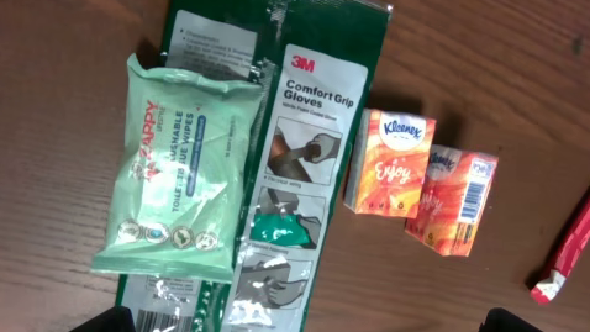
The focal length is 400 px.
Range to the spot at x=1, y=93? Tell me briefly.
It's roughly 9 in from the lens.
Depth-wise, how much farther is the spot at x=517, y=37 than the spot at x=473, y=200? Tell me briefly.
Roughly 2 in farther from the camera.
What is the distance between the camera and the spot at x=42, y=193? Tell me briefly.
It's 10 in away.
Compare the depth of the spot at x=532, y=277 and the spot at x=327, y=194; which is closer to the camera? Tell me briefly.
That would be the spot at x=327, y=194.
